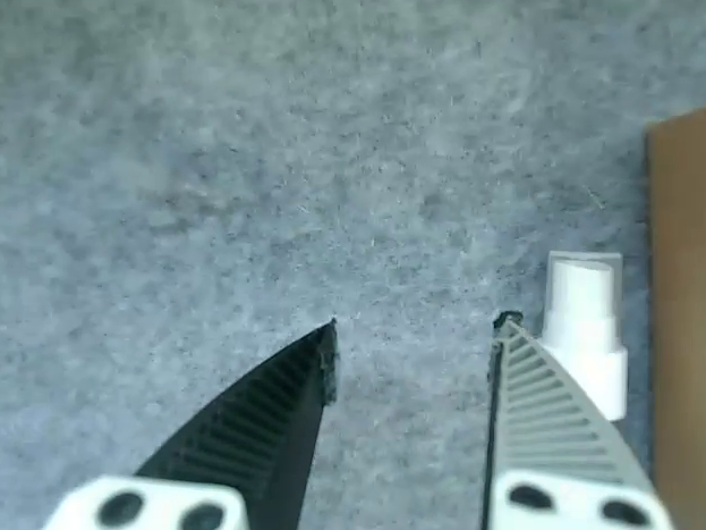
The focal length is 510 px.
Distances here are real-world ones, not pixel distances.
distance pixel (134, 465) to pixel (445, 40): 15.9 centimeters
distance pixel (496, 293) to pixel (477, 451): 4.7 centimeters
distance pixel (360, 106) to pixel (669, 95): 7.9 centimeters
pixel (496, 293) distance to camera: 14.3 centimeters
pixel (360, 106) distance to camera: 14.0 centimeters
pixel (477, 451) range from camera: 15.1 centimeters
